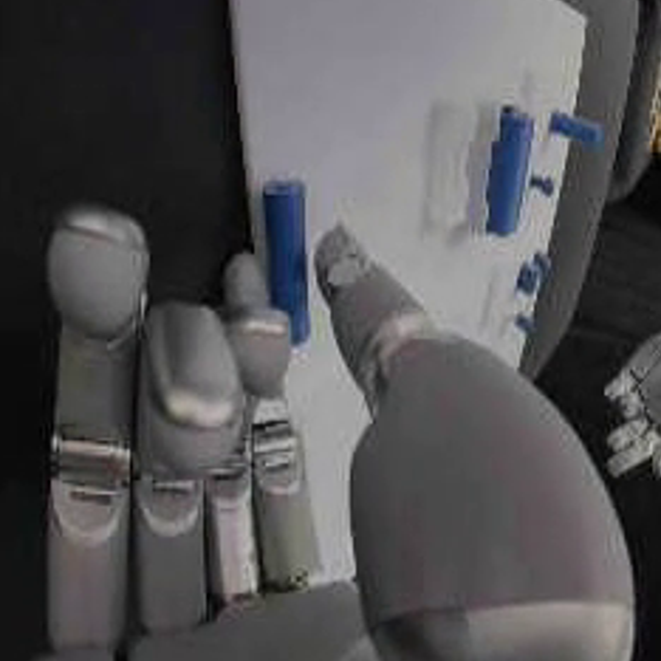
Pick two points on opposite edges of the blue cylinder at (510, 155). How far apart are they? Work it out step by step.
Actual size ≈ 6.1 cm
Edge pixels: (499, 232), (517, 112)
Size in pixels = √((517 − 499)² + (232 − 112)²) = 121 px
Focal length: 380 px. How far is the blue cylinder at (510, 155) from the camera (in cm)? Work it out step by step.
Depth = focal length × actual size / size in pixels = 380 × 6.1 / 121 = 19.2 cm
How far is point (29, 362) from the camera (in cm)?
10.6
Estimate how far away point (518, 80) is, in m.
0.22
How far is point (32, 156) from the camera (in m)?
0.09
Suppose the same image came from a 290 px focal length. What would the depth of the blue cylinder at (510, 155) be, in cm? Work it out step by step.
Depth = focal length × actual size / size in pixels = 290 × 6.1 / 121 = 14.6 cm
